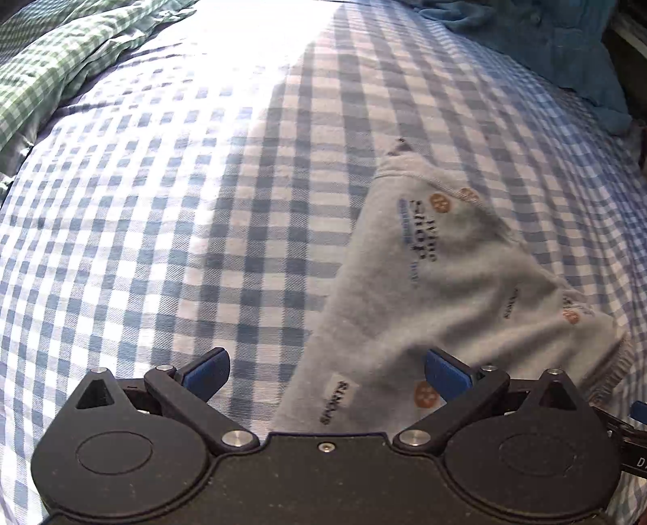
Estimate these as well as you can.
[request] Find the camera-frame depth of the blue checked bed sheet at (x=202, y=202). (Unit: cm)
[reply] 18.6 centimetres
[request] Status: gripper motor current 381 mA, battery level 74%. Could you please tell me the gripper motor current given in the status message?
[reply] The gripper motor current is 381 mA.
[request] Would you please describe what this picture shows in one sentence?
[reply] A black gripper with blue pads is held above a checked cloth surface, on which lies a folded grey fabric item with printed words and orange motifs.
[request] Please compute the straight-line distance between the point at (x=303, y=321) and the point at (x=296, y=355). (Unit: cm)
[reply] 1.9 centimetres
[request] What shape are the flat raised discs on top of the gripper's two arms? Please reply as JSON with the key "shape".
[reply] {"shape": "round"}
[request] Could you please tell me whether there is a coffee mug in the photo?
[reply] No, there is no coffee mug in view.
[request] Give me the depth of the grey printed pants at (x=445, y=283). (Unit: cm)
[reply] 15.2 centimetres
